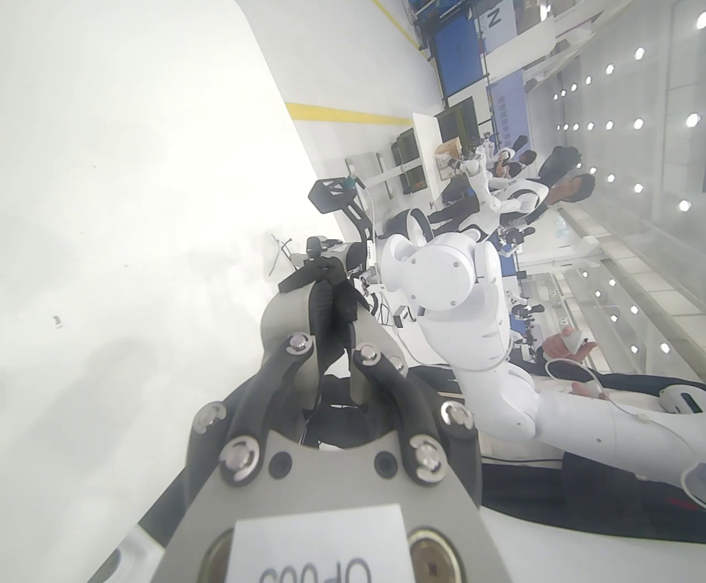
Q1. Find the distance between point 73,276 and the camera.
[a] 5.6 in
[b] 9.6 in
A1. b

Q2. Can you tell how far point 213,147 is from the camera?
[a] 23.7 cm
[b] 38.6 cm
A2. b

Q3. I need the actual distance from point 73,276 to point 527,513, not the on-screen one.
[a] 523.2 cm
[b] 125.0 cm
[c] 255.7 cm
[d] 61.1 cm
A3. d

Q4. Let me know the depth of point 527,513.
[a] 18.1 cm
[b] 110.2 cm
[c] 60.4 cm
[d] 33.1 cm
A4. d

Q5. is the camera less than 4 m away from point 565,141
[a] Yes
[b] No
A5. b

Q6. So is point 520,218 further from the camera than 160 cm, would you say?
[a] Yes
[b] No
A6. a

